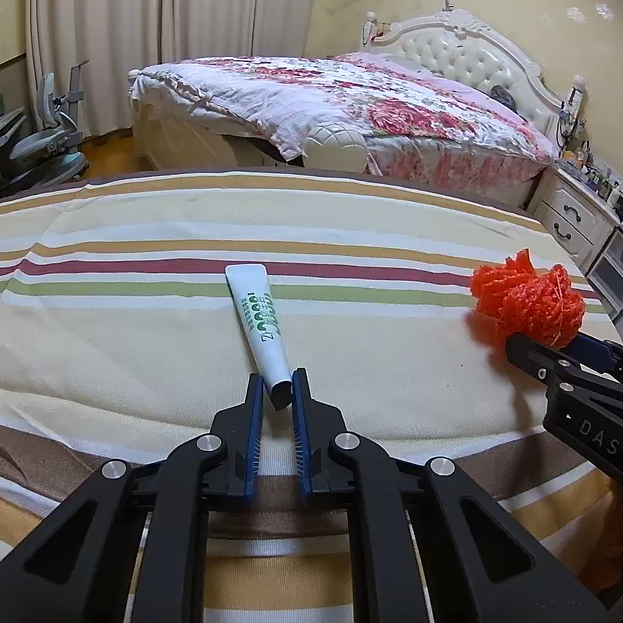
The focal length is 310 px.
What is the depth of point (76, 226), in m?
0.21
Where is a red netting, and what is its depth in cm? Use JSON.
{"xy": [543, 307], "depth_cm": 12.4}
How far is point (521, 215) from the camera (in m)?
0.28
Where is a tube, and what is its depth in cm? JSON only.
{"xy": [248, 280], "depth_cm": 16.9}
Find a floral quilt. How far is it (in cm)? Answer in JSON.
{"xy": [428, 129], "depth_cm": 53.1}
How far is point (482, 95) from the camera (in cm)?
118.2
